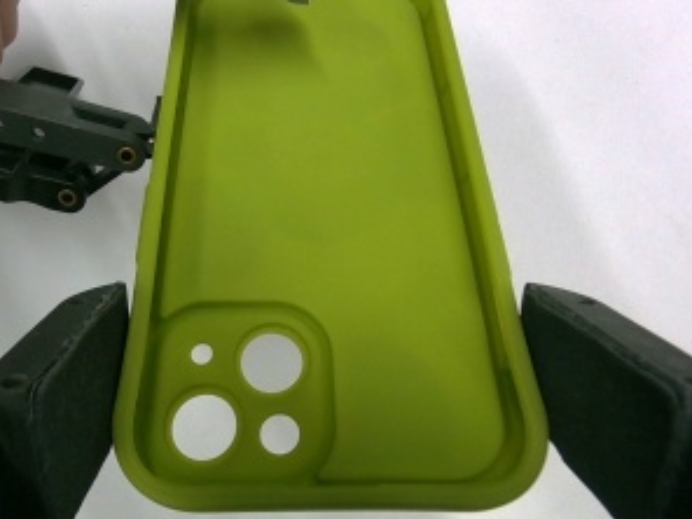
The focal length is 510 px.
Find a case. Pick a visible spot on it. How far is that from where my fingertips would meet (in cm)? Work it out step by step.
Where the fingertips would meet: pixel (317, 309), depth ≈ 11.2 cm
Case: pixel (321, 234), depth ≈ 9.8 cm
Forward = object depth − fingertip depth = 9.8 − 11.2 = -1.4 cm
Right of the fingertips ≈ 0.0 cm
Down from the fingertips ≈ -1.5 cm
Straight-line distance = √(forward² + right² + down²) = √((-1.4)² + 0.0² + (-1.5)²) = 2.1 cm
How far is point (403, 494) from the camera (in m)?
0.08
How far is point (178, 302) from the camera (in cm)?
9.3
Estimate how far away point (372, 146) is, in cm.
11.1
